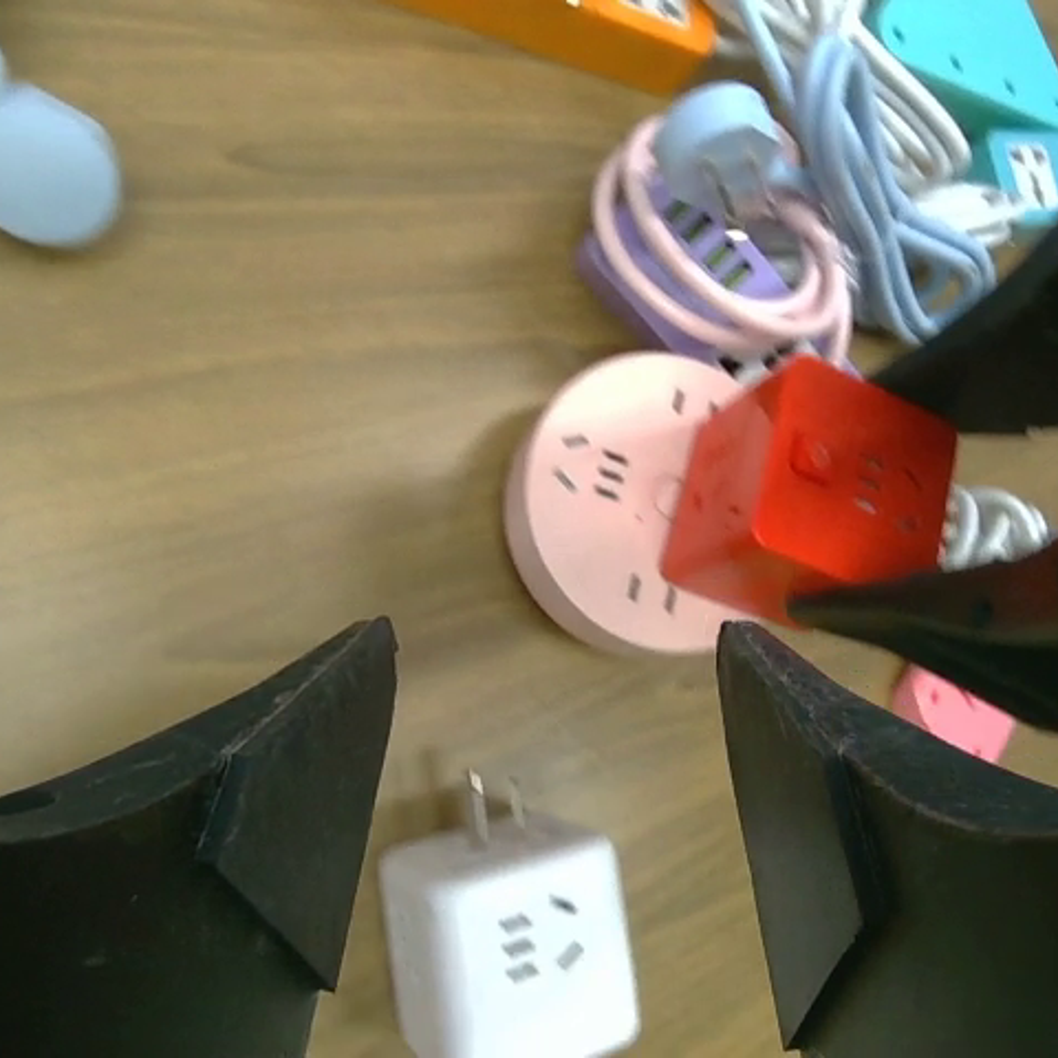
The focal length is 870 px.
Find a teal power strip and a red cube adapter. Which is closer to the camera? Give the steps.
Teal power strip: at (977, 54), depth ≈ 42.5 cm
Red cube adapter: at (816, 486), depth ≈ 23.0 cm
Compare the depths: 23.0 < 42.5
Closer: red cube adapter
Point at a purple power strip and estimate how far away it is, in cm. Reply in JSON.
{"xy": [739, 265], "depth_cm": 30.6}
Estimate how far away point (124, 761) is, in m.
0.087
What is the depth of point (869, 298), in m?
0.364
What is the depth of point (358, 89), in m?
0.297
